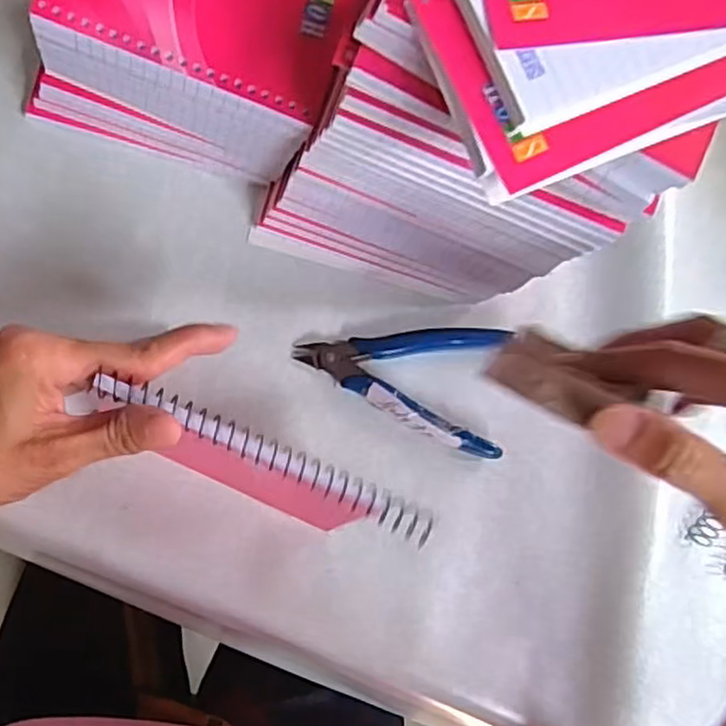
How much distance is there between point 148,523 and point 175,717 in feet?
0.642

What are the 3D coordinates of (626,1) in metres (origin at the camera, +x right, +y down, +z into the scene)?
(0.082, -0.118, 0.298)

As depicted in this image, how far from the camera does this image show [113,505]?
1.027 ft

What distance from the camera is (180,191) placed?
378 millimetres

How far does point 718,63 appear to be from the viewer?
31.1 centimetres

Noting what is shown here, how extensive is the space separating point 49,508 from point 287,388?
0.139m

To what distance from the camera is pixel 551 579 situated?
1.254 ft

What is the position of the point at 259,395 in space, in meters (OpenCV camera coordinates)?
(-0.058, 0.020, 0.357)

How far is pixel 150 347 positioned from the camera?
10.54 inches

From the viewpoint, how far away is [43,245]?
34.3 cm

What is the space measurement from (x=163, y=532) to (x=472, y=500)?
16.8 centimetres

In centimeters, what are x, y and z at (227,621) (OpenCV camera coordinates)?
(-7.2, 13.7, 32.7)

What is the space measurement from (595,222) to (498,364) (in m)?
0.082

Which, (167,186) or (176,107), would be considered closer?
(176,107)

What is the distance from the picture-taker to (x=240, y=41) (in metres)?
0.330

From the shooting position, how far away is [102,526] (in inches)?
12.22

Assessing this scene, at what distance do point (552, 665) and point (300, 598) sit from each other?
0.141m

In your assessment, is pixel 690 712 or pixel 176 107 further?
pixel 690 712

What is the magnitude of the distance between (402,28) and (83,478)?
226mm

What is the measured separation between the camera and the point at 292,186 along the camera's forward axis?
35.7cm
